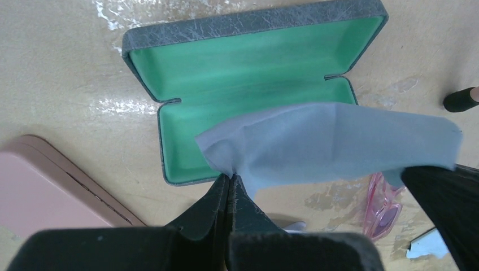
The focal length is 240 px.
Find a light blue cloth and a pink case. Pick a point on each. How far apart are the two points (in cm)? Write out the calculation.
Light blue cloth: pixel (314, 142), depth ≈ 13.9 cm
Pink case: pixel (52, 197), depth ≈ 19.8 cm
Offset across the image ≈ 20.4 cm
Depth offset = 19.8 − 13.9 = 5.9 cm
Total distance = √(offset across the image² + depth offset²) = √(20.4² + 5.9²) = 21.2 cm
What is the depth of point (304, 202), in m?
0.279
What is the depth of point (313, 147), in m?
0.140
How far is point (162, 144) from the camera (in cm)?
18.5
